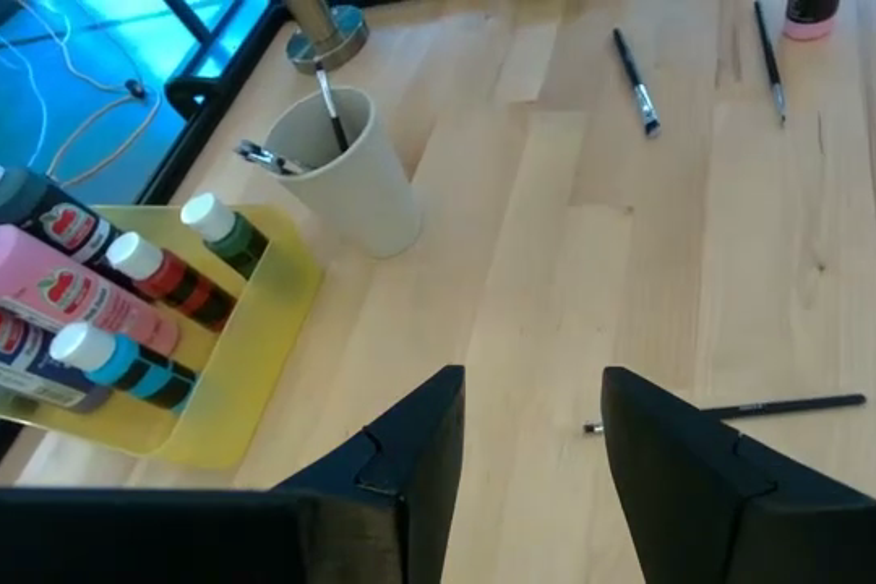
Looking at a transparency of this image from the side where it reads correctly, is the yellow tray near (208, 370) to the left or right? Left
Should a stitched panorama frame go on the left or right edge to reveal more space on the pale cup's side of the gripper? Left
Would the yellow tray near (208, 370) mostly fit inside a crop of the image's right half? No
Which side of the pale cup is its near side to the gripper, left or right, as the camera sees it? Right
